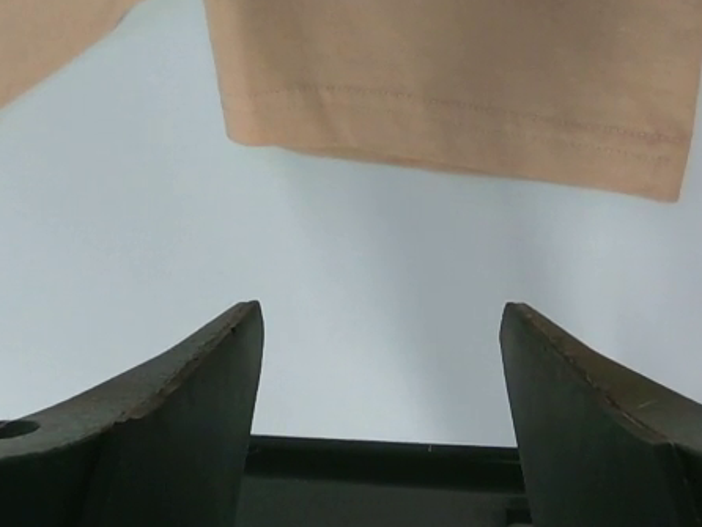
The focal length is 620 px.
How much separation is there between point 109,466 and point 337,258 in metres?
0.225

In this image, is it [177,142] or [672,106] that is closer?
[672,106]

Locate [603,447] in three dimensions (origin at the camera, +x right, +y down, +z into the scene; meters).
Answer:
(0.036, 0.026, 0.084)

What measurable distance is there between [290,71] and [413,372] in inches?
6.23

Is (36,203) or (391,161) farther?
(36,203)

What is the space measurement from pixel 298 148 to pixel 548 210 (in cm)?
11.4

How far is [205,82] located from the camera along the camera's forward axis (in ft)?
0.905

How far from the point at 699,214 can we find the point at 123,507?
22.5 cm

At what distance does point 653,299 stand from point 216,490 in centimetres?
20.5

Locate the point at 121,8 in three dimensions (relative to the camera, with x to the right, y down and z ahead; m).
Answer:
(-0.103, -0.115, 0.273)

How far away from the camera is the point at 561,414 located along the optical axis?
10.3 cm

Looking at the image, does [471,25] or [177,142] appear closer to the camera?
[471,25]

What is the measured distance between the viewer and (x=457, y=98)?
23.6cm

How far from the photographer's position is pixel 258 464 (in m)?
0.371

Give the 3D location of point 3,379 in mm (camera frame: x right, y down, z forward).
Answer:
(-257, 85, 453)

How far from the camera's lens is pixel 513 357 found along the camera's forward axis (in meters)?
0.133

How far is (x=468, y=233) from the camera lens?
265mm

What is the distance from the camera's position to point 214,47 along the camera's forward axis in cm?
26.4

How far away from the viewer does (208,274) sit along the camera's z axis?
331 mm

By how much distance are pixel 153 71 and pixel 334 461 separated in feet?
0.754

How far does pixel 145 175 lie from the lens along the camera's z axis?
1.028ft
